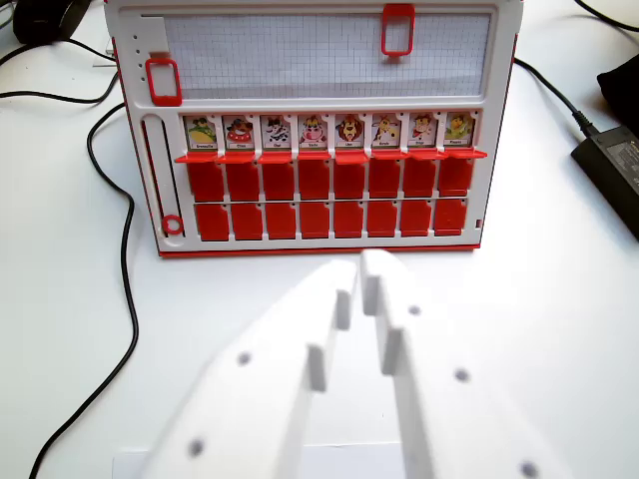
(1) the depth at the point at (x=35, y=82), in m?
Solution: 0.430 metres
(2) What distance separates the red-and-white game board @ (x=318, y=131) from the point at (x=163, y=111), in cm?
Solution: 12.6 centimetres
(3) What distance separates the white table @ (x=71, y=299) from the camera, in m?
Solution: 0.314 metres
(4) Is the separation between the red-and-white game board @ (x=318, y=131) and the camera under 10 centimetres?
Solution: no
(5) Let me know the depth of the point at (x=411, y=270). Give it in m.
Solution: 0.329 metres
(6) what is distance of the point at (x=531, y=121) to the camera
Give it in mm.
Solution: 419 millimetres
